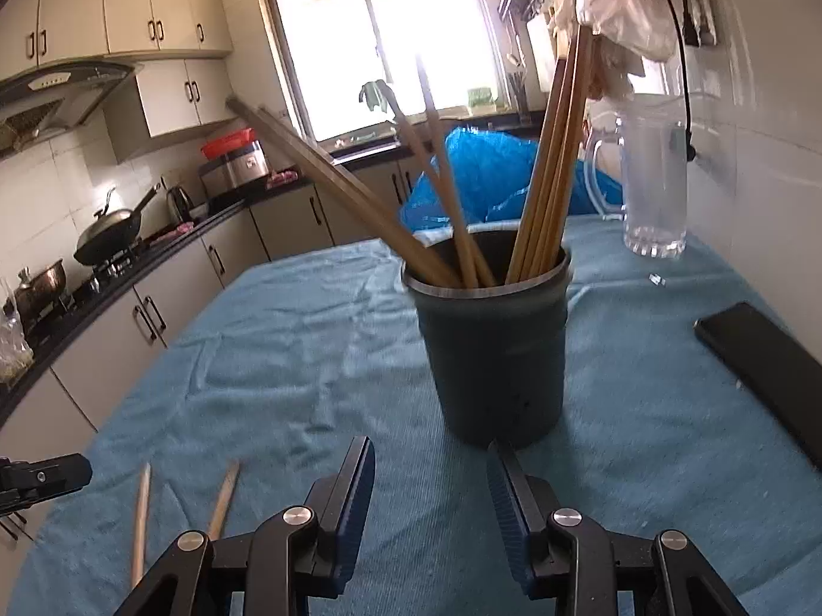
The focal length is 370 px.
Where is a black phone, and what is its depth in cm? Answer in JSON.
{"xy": [737, 335], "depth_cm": 20.3}
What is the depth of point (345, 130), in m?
1.788
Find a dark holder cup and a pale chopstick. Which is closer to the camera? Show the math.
Dark holder cup: pixel (493, 344), depth: about 15.2 cm
Pale chopstick: pixel (218, 518), depth: about 18.6 cm
Compare the depths: 15.2 < 18.6
Answer: dark holder cup
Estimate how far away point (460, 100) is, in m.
1.604
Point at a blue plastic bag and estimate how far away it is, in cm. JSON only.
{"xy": [493, 163], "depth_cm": 67.7}
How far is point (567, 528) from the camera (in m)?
0.072
